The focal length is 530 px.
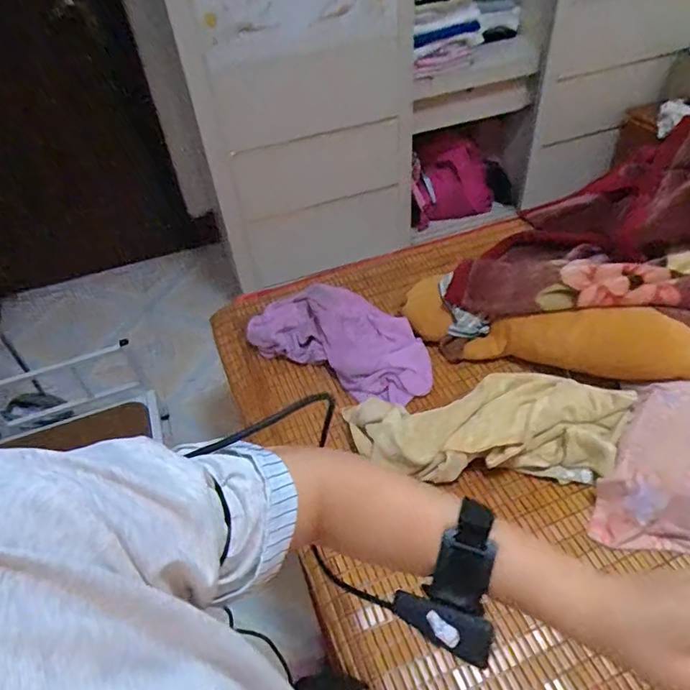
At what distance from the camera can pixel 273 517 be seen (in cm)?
31.2

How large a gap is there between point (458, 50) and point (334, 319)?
1357 mm

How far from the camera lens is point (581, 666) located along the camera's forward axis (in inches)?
30.09

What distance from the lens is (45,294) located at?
2.234m

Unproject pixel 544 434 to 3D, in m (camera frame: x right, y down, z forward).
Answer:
(0.382, 0.171, 1.011)

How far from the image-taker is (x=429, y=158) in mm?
2280

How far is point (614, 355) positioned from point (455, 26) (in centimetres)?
143.0

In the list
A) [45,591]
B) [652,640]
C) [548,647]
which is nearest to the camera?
[45,591]

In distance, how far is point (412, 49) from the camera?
1811mm

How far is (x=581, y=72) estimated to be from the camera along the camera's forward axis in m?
2.159

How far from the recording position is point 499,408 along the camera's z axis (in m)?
1.041

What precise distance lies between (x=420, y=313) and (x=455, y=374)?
169 millimetres

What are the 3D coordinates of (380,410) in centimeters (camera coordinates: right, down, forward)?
(7.1, 12.9, 105.1)

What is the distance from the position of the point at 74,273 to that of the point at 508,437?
2.055 metres

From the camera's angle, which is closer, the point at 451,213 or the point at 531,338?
the point at 531,338

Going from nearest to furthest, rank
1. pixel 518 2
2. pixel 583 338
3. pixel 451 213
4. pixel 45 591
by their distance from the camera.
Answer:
pixel 45 591 → pixel 583 338 → pixel 518 2 → pixel 451 213

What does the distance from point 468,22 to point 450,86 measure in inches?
8.48

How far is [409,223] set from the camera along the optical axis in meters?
2.439

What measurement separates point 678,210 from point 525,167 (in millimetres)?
1222

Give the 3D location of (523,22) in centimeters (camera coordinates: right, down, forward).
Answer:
(74.4, -134.3, 220.3)

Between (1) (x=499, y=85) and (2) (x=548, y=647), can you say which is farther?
(1) (x=499, y=85)

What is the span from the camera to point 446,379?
3.940ft

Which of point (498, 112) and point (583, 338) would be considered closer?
point (583, 338)
